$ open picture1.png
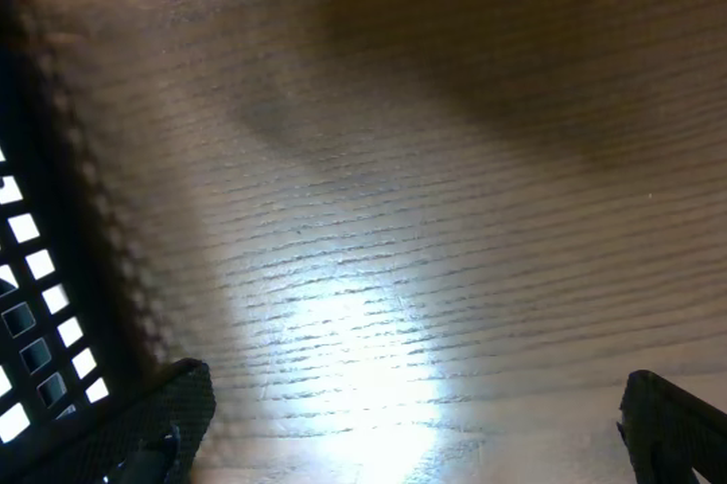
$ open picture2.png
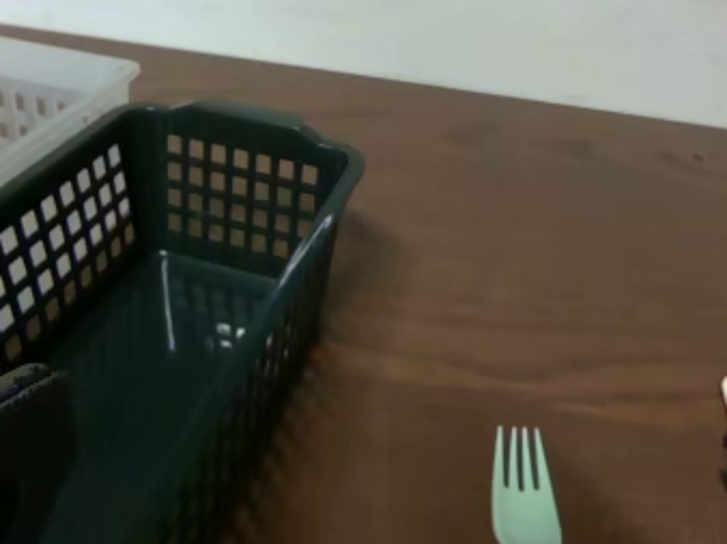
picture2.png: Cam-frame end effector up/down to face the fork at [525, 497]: Down
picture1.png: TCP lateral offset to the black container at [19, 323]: Left by 4.6 inches
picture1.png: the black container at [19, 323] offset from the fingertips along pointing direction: 1.4 inches
